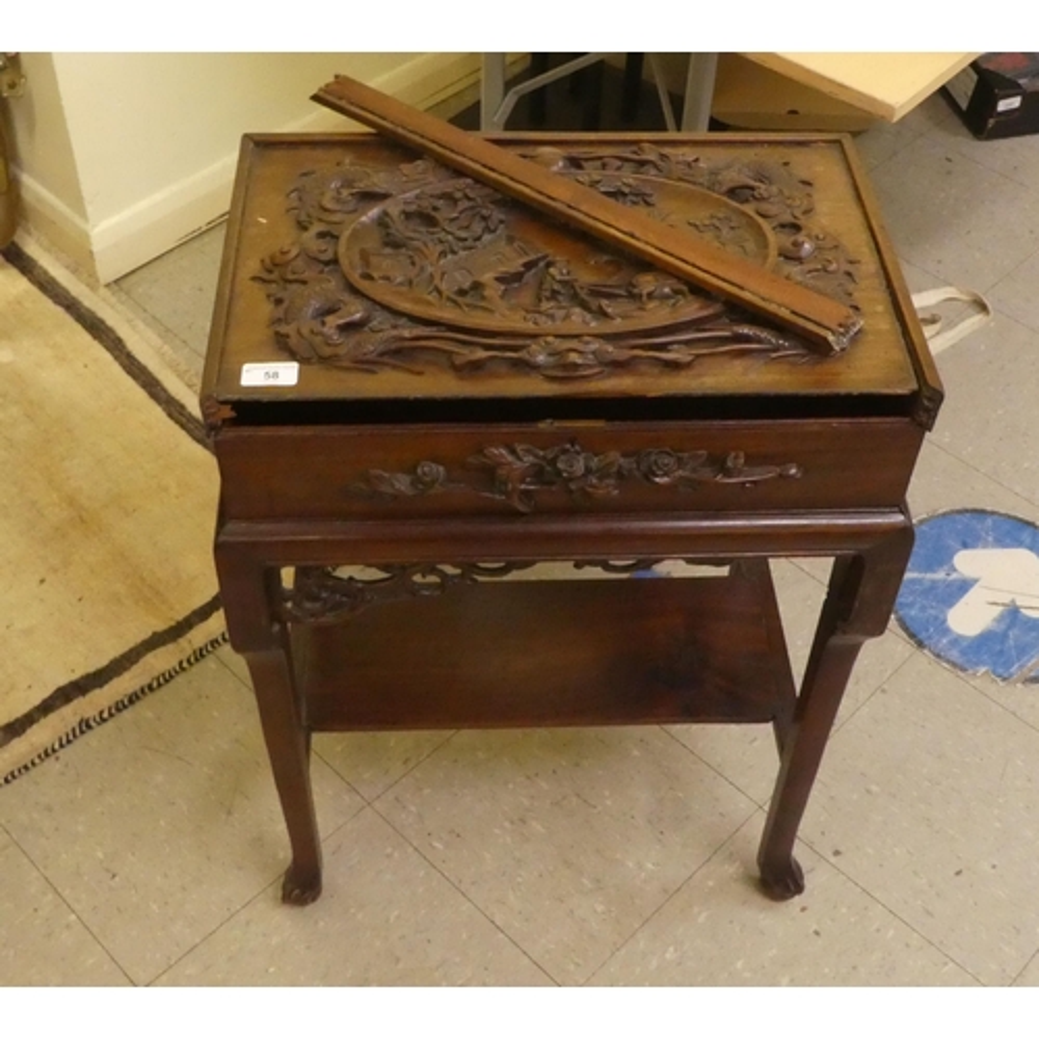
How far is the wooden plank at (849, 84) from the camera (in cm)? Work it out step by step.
Edge pixels: (740, 55), (979, 55)
True span ≈ 27.6 cm
Apparent span = 979 - 740 = 239 px
Focal length ≈ 1190 px
Depth = focal length · true span / apparent span = 1190 · 27.6 / 239 = 137.4 cm
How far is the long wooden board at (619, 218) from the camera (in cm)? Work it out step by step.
Edge pixels: (330, 80), (854, 335)
True span ≈ 41.8 cm
Apparent span = √((854 - 330)² + (335 - 80)²) = 583 px
Depth = focal length · true span / apparent span = 1190 · 41.8 / 583 = 85.3 cm
